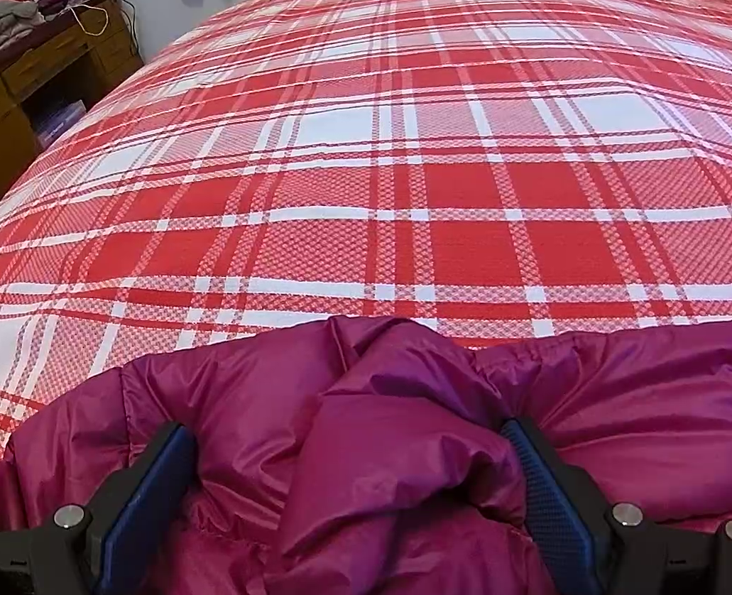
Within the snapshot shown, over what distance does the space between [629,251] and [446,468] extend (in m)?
0.114

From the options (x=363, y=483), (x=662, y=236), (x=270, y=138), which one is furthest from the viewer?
(x=270, y=138)

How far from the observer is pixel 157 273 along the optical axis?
180 mm

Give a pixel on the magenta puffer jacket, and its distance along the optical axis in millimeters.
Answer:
(375, 525), 83 millimeters

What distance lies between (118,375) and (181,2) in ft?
6.672

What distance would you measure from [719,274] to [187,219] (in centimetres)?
24.1

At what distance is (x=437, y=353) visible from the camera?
11.1 centimetres

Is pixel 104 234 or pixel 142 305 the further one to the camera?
pixel 104 234

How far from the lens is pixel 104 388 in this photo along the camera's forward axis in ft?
0.382

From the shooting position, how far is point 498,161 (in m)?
0.194

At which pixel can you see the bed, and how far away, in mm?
[410, 156], 207 mm

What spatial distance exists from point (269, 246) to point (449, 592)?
14.5cm

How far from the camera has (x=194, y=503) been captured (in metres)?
0.101

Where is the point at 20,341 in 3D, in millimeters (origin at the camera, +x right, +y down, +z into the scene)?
(-172, 22, 169)

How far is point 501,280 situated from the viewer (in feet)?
0.485

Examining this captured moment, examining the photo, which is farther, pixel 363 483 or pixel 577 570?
pixel 363 483

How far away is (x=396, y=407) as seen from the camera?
3.98 inches

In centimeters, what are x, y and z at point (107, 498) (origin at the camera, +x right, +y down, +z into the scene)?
(-5.5, 4.4, 7.5)

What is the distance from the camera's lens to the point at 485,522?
9.1 centimetres
